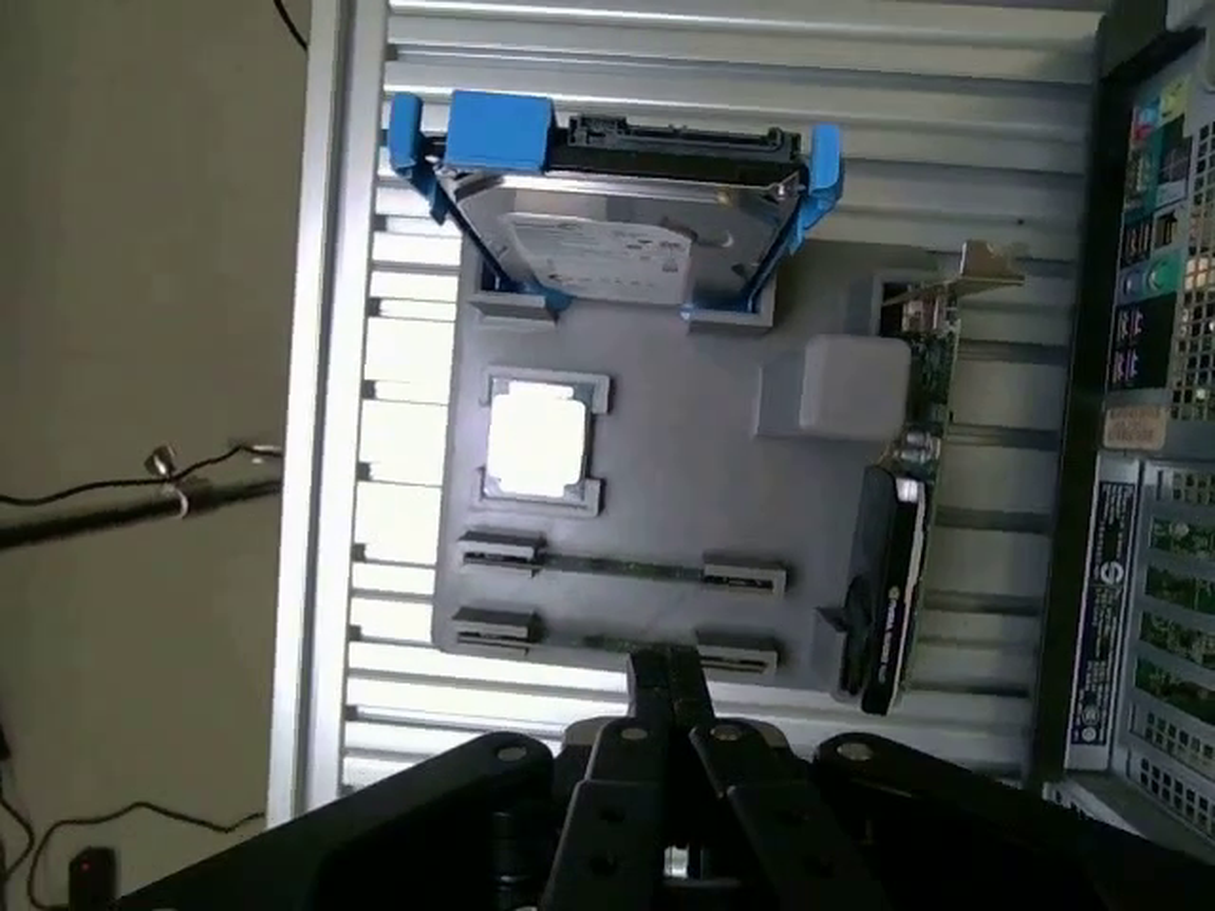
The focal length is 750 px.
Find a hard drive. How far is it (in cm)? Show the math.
Location: (610, 209)
Endpoints: (422, 192), (810, 229)
Span in the image = √((810 − 422)² + (229 − 192)²) = 390 px
Actual span ≈ 11.1 cm
Distance from the camera = focal length × actual span ÷ span in the image = 750 × 11.1 ÷ 390 = 21.3 cm
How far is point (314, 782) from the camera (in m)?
0.37
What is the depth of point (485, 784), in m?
0.10
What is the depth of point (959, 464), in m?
0.34
